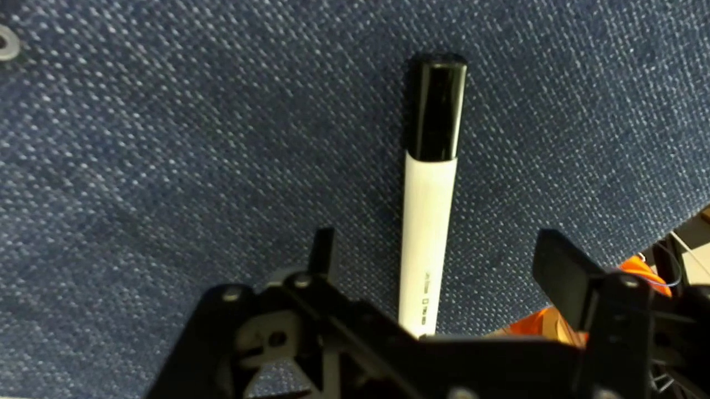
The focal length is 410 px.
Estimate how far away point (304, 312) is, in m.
0.11
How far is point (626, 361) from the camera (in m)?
0.08
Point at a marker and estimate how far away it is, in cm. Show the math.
Pixel: (430, 164)
Edge pixels: (404, 193), (452, 198)
Span in pixels = sqrt((452 - 404)^2 + (198 - 193)^2) = 48 px
True span: about 1.9 cm
Depth = focal length * true span / span in pixels = 410 * 1.9 / 48 = 16.2 cm
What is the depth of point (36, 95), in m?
0.13
